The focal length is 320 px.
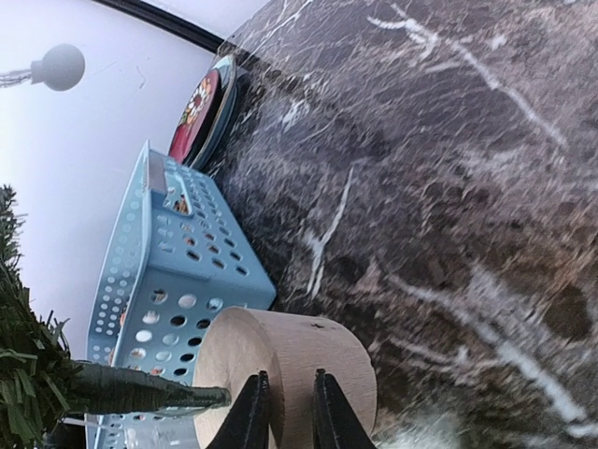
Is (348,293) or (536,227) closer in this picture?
(536,227)

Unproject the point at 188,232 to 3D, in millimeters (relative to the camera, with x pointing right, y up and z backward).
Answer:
(-60, -4, -183)

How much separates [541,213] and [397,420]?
3.62 inches

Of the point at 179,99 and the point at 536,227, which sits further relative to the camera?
the point at 179,99

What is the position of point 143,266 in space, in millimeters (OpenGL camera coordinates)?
(-65, -18, -131)

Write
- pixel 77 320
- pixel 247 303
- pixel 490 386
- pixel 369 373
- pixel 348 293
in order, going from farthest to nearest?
pixel 77 320
pixel 247 303
pixel 348 293
pixel 369 373
pixel 490 386

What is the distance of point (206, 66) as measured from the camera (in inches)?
24.68

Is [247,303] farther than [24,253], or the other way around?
[24,253]

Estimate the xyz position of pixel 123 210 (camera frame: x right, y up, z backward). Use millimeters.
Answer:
(-177, 16, -309)

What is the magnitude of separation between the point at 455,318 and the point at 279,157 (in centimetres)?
17.0

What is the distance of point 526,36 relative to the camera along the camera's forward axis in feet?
0.312

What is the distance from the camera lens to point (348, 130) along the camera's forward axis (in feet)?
0.583

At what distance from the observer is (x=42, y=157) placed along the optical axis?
0.470 m

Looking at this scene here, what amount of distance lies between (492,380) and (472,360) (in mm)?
11

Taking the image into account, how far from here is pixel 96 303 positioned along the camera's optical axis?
345mm

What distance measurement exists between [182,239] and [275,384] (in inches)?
4.19

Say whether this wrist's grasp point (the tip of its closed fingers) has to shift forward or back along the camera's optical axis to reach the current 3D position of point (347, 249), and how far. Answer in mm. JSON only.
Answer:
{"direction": "forward", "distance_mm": 60}

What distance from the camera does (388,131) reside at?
152mm

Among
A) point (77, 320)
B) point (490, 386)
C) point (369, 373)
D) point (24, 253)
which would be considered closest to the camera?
point (490, 386)

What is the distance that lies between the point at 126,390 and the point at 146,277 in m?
0.065

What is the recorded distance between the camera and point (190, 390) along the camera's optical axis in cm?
10.0

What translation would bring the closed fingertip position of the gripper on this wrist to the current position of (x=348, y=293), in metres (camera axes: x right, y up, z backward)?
(0.026, 0.020, -0.052)

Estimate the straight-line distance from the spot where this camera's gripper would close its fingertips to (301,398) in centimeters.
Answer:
0.9

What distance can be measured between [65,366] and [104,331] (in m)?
0.363

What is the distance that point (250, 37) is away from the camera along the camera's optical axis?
41.1cm

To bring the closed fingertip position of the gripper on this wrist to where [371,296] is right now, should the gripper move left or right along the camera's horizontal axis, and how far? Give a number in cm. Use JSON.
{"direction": "right", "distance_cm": 3.5}

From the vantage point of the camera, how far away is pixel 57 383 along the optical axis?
6.5 cm
